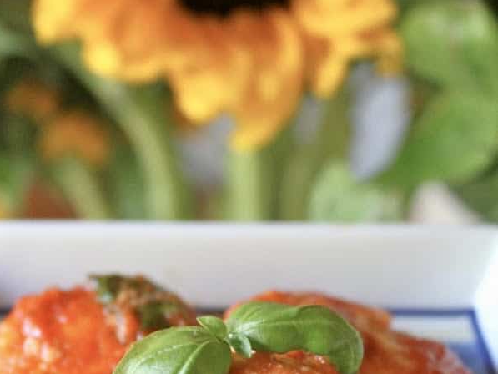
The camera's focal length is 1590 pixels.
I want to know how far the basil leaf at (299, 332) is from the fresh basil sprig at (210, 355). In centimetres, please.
2.1 cm

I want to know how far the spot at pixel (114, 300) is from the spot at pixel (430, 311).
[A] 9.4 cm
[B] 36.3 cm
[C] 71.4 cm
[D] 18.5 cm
[A] 9.4 cm

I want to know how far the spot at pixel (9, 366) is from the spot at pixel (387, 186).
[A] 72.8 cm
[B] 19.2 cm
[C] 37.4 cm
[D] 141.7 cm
[B] 19.2 cm

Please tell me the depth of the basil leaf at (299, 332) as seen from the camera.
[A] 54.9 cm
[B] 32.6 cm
[B] 32.6 cm

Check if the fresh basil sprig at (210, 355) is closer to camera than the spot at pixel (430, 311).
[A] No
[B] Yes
[B] Yes

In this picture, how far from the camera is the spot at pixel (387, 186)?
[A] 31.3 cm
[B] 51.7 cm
[B] 51.7 cm

